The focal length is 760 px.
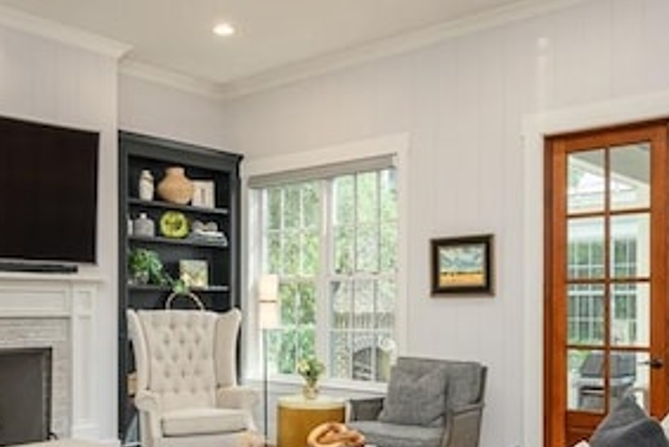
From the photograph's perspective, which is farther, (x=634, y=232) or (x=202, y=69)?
(x=202, y=69)

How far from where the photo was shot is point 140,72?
6071 millimetres

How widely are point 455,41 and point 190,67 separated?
2.11 metres

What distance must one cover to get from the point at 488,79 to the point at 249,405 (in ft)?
8.74

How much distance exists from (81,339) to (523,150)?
10.3 feet

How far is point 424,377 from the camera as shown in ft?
15.9

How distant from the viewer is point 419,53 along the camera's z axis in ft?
17.9

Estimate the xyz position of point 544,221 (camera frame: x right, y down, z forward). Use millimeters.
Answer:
(1277, 2, 4783)

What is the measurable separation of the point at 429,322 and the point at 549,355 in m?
0.86

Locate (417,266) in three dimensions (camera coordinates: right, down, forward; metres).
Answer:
(0.57, 0.31, 5.32)

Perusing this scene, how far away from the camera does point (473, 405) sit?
15.2ft

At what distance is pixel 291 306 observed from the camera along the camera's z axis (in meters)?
6.25

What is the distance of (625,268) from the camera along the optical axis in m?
4.50

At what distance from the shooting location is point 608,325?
452 cm

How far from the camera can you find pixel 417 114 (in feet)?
17.8

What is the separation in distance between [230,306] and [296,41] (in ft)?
7.31

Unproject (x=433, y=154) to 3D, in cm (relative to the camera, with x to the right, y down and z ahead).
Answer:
(66, -45, 532)

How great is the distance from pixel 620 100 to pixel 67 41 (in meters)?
3.56

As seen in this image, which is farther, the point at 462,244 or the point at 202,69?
the point at 202,69

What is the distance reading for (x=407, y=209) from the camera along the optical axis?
5392 mm

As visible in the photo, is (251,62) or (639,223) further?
(251,62)
